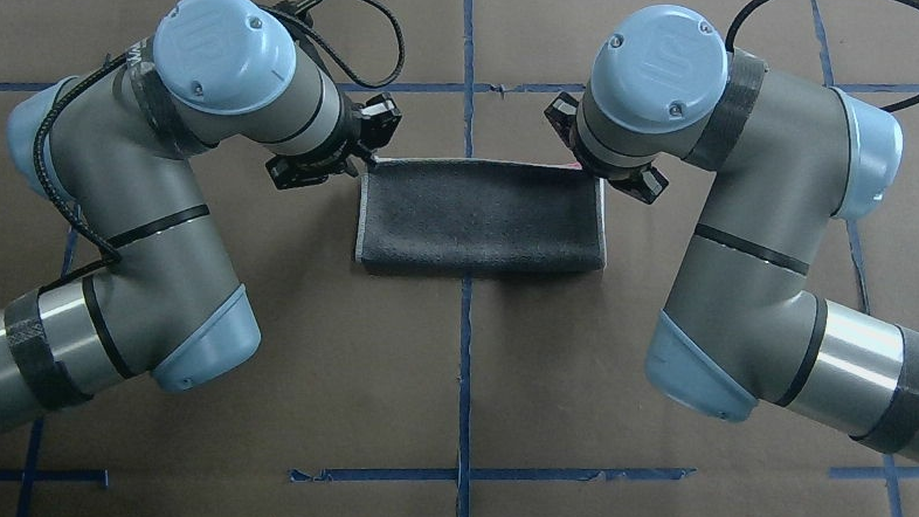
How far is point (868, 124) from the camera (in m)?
0.50
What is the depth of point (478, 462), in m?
0.76
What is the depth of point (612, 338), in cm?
80.0
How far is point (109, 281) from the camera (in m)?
0.53
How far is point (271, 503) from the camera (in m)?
0.74
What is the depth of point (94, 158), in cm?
52.1
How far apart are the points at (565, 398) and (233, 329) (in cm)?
35.7
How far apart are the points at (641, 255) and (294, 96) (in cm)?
42.0
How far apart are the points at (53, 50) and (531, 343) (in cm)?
61.4
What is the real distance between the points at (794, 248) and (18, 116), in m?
0.50
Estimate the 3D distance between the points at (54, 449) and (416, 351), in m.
0.35
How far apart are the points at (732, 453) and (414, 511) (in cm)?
30.0
